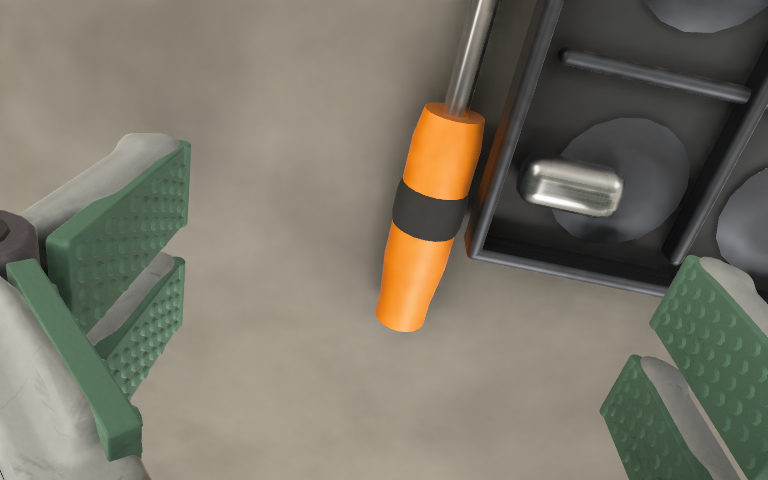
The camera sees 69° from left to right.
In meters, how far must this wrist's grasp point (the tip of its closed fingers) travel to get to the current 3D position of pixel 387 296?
0.036

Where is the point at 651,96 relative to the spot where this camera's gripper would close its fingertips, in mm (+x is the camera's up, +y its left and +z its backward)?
(49, -61, -9)

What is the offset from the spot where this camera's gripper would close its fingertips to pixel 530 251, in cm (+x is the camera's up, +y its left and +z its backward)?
(0.9, -3.4, -2.5)

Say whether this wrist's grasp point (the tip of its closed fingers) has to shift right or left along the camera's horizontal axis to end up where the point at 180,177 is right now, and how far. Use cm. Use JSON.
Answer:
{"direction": "left", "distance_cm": 5.1}

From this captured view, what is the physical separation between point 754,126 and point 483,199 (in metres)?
0.068

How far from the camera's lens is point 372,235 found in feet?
0.579

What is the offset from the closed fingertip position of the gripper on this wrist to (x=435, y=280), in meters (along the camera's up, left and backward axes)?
(0.000, -0.007, -0.030)

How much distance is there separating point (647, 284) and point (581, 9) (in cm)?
7.7

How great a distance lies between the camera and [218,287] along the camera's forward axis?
0.622 ft

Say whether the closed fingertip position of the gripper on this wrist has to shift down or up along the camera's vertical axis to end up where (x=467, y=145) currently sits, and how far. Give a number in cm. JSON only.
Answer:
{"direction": "up", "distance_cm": 3.6}

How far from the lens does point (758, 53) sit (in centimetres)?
13.8

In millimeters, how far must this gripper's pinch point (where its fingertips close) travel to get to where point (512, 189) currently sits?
45

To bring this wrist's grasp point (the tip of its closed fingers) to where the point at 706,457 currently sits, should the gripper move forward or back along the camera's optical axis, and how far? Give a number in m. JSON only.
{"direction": "back", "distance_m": 0.022}

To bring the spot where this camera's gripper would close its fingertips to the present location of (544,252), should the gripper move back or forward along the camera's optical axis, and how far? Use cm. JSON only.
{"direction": "forward", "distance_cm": 2.6}

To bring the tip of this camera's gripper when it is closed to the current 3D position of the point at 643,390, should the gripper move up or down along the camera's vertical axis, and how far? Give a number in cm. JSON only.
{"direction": "down", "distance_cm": 2.4}

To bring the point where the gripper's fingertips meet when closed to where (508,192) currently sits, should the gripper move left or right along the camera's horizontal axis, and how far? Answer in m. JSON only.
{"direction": "right", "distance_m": 0.027}

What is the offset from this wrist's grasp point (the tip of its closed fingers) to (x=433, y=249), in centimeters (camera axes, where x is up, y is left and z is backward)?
(0.9, -0.6, -2.2)

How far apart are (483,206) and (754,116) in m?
0.069

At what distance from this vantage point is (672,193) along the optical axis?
154 millimetres

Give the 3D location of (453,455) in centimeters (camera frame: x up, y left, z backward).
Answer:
(-8.6, -2.8, -22.3)
